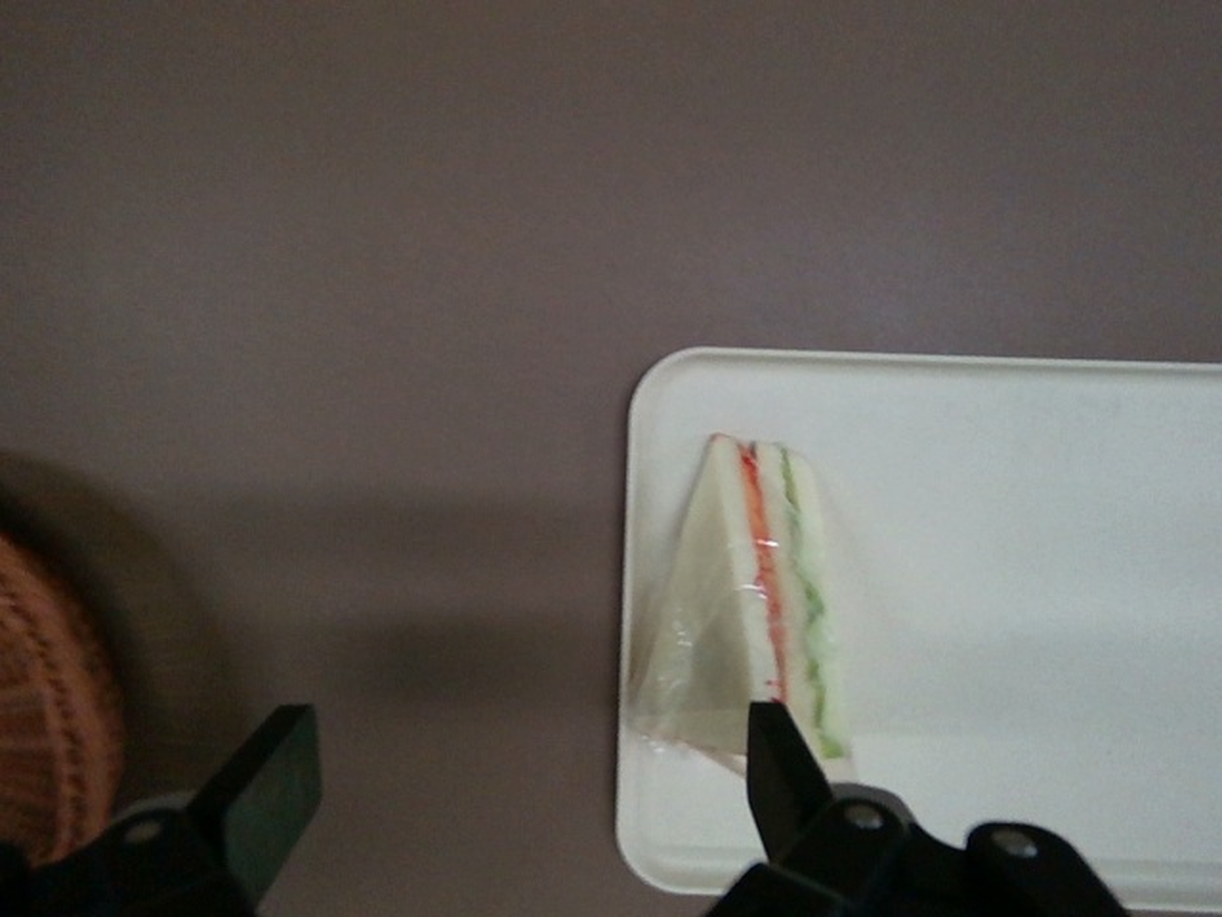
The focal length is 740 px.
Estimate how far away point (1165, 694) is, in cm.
35.7
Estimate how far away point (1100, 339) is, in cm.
34.7
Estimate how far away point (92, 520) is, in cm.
36.1
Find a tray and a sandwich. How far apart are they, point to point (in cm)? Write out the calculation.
Tray: pixel (1032, 497), depth ≈ 35.1 cm
Sandwich: pixel (755, 595), depth ≈ 30.6 cm
Difference across the image ≈ 14.6 cm
Depth difference = 35.1 - 30.6 = 4.5 cm
Distance = sqrt(difference across the image^2 + depth difference^2) = sqrt(14.6^2 + 4.5^2) = 15.3 cm
